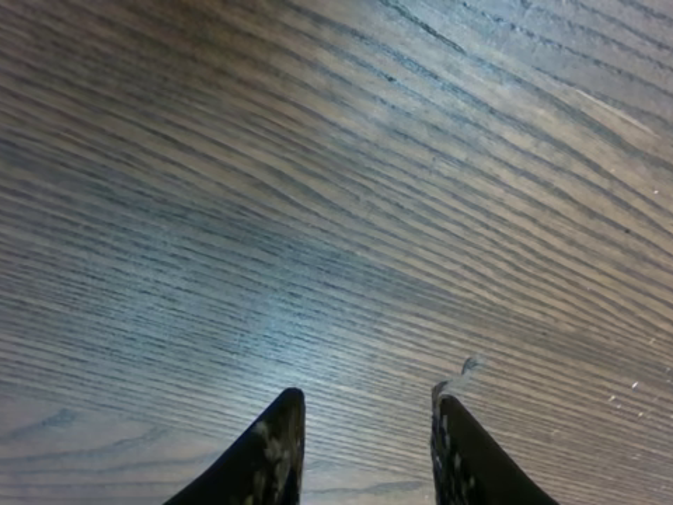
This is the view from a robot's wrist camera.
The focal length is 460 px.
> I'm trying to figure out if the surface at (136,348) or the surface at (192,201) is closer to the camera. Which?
surface at (192,201)
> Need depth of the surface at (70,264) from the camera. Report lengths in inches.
5.6
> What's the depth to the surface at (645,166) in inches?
5.3
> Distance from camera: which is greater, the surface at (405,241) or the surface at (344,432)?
surface at (344,432)
